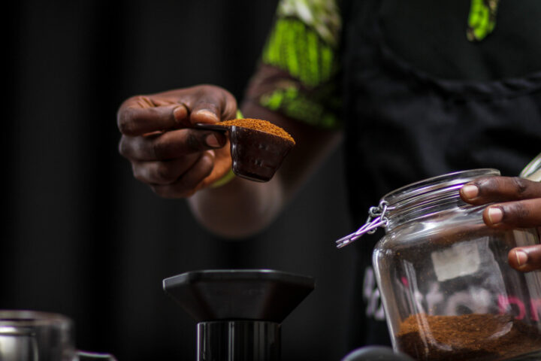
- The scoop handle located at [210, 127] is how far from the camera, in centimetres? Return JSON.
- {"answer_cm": 68.2}
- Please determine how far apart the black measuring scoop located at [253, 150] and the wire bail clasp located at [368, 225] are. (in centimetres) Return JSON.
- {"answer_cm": 9.9}
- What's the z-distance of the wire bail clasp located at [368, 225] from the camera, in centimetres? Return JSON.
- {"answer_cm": 66.4}
